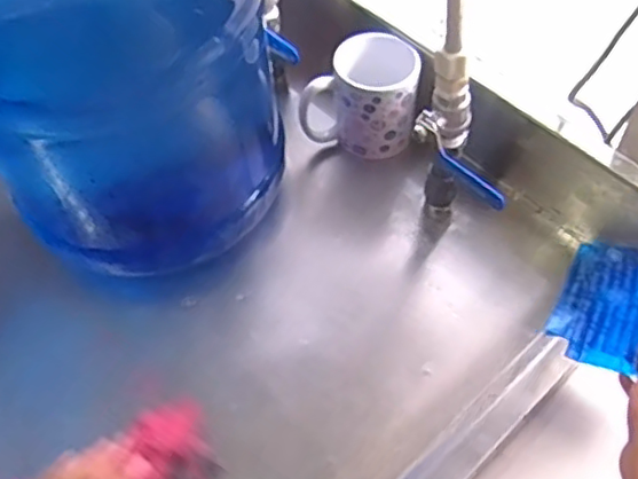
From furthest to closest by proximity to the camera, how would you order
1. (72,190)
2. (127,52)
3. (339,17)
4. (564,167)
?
(339,17), (564,167), (72,190), (127,52)

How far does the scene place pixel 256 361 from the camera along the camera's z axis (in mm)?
618

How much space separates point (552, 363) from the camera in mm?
602

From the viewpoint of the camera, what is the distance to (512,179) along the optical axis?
0.713 metres

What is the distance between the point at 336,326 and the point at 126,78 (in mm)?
277

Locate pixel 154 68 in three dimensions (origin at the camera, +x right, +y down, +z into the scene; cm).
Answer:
(-11.5, -11.9, 49.5)

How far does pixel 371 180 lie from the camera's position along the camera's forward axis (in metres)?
0.803

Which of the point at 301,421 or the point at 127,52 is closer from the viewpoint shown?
the point at 127,52

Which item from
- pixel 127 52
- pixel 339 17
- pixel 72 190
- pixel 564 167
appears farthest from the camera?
pixel 339 17

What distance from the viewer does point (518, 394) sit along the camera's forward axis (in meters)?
0.590

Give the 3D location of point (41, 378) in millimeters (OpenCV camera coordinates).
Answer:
(-243, 122, 626)

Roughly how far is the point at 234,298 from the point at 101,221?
14.5cm

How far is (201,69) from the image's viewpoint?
1.660 feet

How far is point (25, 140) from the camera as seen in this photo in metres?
0.509

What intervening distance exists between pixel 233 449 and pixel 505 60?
41.2 cm

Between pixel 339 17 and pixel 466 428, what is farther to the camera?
pixel 339 17

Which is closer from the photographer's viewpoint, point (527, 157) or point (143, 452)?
point (143, 452)

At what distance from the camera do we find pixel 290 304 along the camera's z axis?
65.2 cm

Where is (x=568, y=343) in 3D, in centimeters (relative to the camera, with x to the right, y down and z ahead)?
(21.7, 9.0, 60.8)

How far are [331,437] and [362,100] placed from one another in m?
0.310

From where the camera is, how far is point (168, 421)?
58.1 cm

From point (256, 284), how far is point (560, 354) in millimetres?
282

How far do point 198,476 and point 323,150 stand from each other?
367mm
